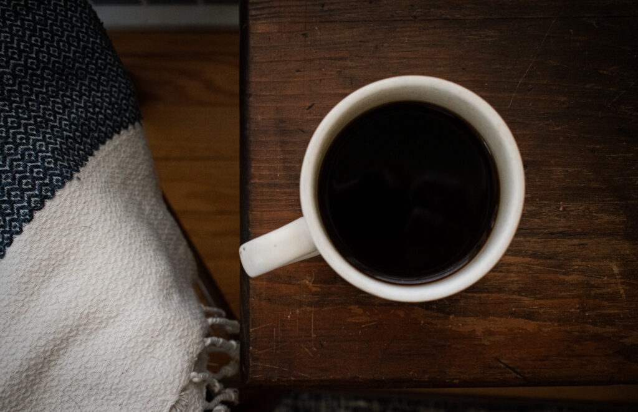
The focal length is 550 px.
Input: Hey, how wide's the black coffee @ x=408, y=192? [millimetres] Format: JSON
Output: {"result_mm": 82}
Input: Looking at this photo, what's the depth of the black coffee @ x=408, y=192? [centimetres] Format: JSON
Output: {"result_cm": 25.3}
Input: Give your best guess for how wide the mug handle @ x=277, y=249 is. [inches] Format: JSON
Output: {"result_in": 0.5}
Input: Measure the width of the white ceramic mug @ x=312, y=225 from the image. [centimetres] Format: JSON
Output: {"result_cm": 8.6}
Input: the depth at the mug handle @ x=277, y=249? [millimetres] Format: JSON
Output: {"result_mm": 210}
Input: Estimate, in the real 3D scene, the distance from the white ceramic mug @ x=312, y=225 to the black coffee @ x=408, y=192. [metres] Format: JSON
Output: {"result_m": 0.064}
